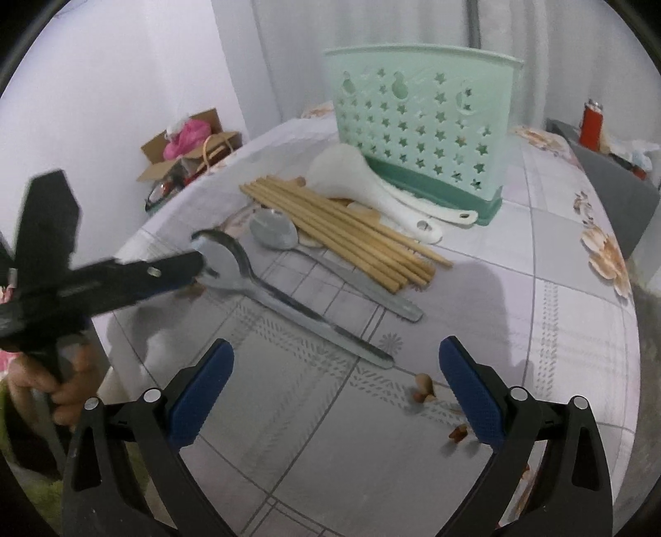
distance from camera to the surface at (367, 166) - 22.3 centimetres
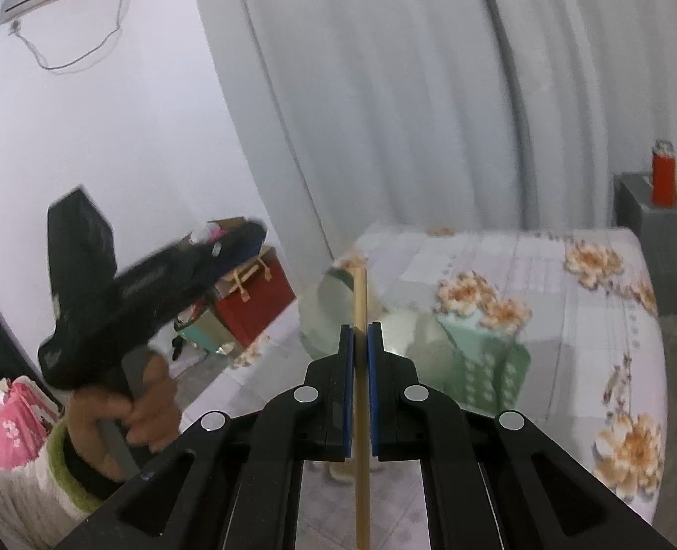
distance from camera to the surface at (207, 62) - 90.4 centimetres
